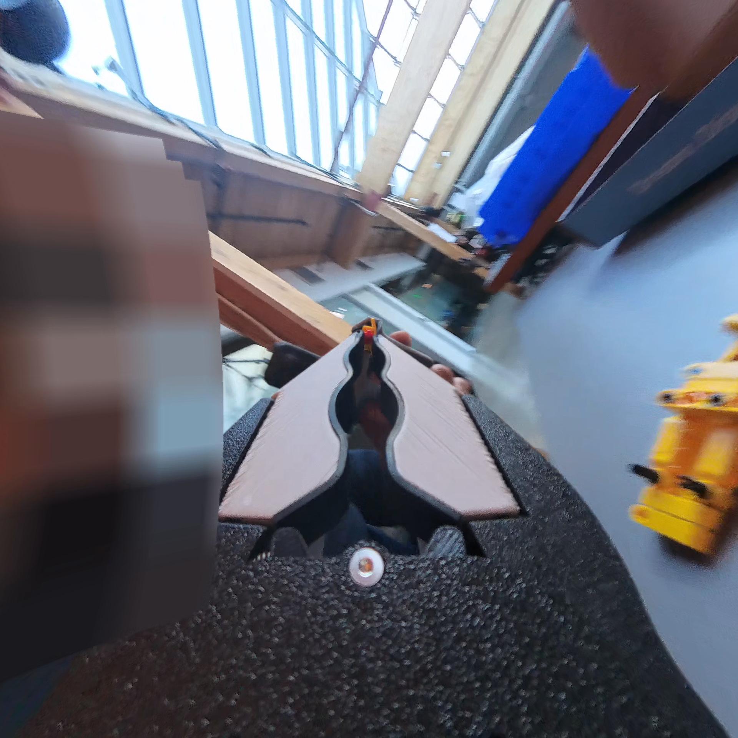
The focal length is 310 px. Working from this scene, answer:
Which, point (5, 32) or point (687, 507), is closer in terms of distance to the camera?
point (687, 507)

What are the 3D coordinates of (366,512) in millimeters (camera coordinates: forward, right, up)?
(395, -4, -183)

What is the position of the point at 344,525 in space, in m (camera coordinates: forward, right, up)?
(0.321, -0.026, -0.162)

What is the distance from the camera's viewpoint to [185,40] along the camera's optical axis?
116.70 inches

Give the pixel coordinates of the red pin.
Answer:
(366, 330)

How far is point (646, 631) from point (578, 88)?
754 millimetres

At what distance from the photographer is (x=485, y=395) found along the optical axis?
320.9 centimetres

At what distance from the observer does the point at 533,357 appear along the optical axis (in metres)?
0.387

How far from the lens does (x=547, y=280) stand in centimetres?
57.1

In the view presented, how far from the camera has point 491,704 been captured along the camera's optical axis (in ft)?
0.126

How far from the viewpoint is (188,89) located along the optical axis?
316.6 centimetres

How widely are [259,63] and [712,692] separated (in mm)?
5403

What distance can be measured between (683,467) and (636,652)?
0.113 m

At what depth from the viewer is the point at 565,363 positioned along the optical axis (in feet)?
0.972

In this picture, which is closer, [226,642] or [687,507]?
[226,642]

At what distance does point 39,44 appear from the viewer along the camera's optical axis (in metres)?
1.252

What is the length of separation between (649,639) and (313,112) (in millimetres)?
6216
